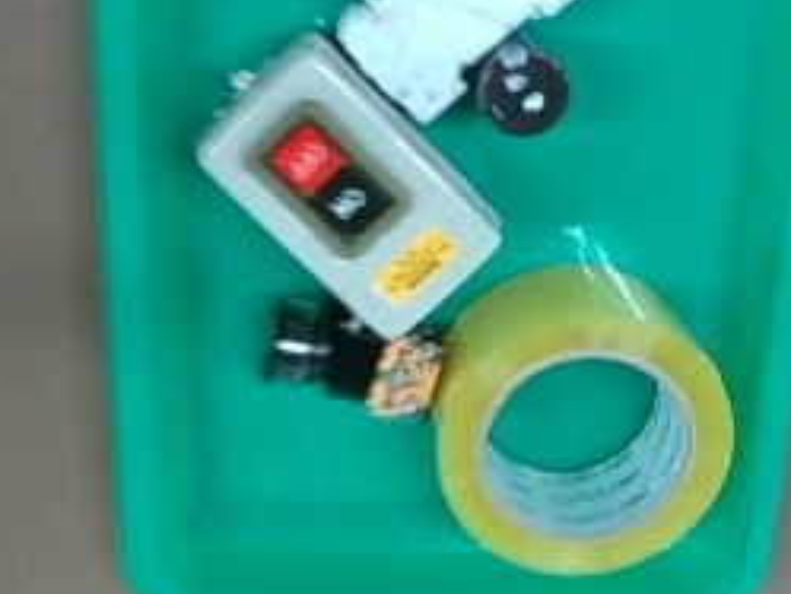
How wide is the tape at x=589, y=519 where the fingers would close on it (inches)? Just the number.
4.3
